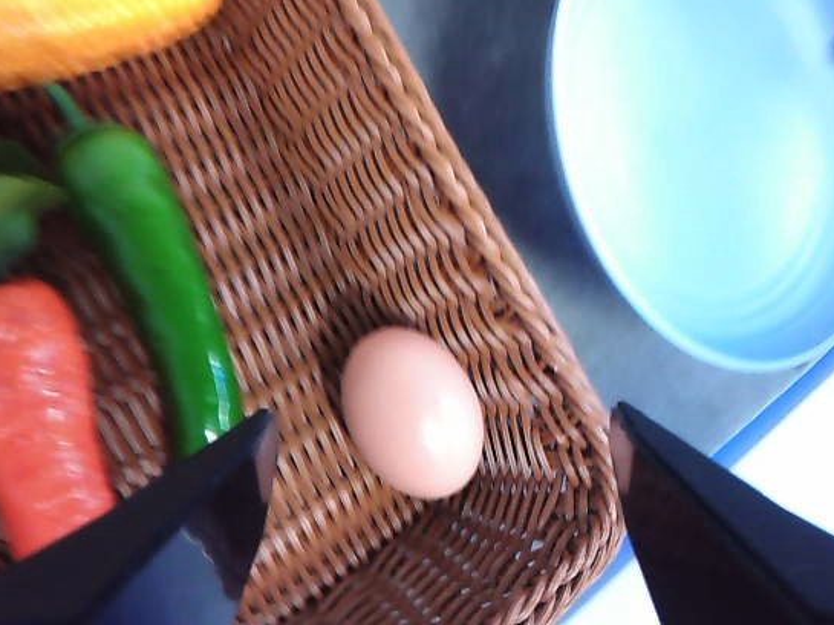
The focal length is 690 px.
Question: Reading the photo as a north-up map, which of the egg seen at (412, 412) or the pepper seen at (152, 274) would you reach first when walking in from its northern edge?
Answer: The pepper.

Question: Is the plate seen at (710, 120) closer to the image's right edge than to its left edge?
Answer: Yes.

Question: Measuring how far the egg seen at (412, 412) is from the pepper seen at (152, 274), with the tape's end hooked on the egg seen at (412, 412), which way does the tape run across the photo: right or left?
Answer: Left.

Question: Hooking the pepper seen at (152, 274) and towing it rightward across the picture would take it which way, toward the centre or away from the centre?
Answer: Toward the centre.

